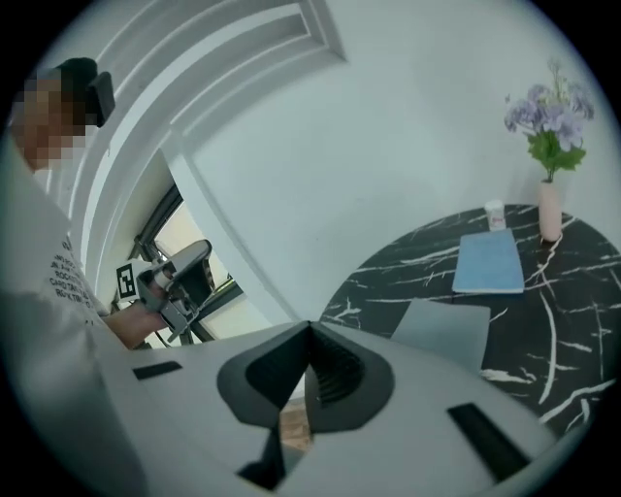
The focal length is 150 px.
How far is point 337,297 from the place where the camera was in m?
0.517

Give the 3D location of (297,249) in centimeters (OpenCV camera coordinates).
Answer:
(-6.3, 0.7, 63.5)

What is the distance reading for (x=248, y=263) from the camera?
610mm

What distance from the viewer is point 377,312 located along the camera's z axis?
1.119ft

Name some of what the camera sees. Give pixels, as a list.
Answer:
- small white cup [495, 216]
- grey notebook [441, 333]

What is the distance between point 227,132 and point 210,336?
1599 millimetres

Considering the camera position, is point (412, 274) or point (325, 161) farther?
point (325, 161)

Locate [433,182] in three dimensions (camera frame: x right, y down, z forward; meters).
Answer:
(0.594, -0.320, 0.558)

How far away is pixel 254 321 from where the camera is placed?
3.533 feet

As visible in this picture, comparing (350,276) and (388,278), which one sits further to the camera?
(350,276)

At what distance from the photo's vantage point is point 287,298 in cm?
68.4

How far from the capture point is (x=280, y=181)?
0.572 m

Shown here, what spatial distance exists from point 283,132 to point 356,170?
354mm

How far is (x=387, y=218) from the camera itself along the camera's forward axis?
605mm

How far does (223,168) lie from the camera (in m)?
0.552

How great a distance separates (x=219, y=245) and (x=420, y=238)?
83.2 centimetres

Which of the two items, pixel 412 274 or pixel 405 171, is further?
pixel 405 171

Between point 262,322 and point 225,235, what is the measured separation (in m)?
0.830
